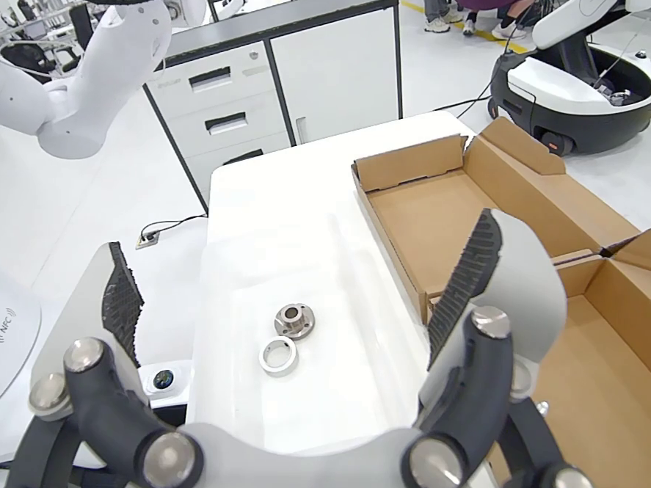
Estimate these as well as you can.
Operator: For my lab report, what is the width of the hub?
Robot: 5.1 cm.
